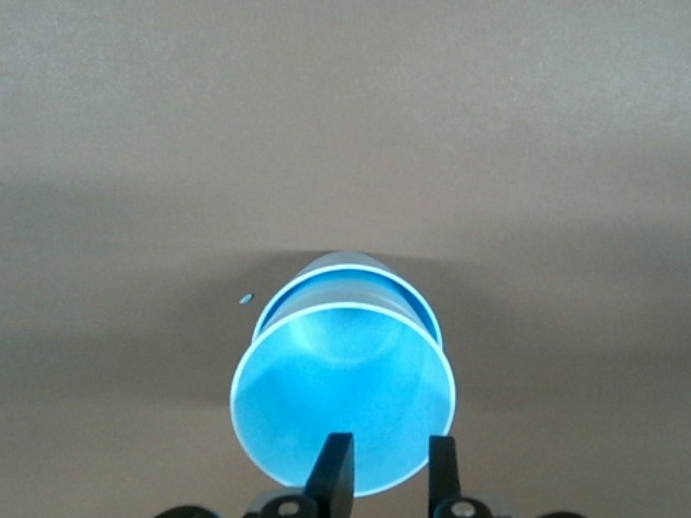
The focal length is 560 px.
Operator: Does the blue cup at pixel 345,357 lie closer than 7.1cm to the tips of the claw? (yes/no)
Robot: no
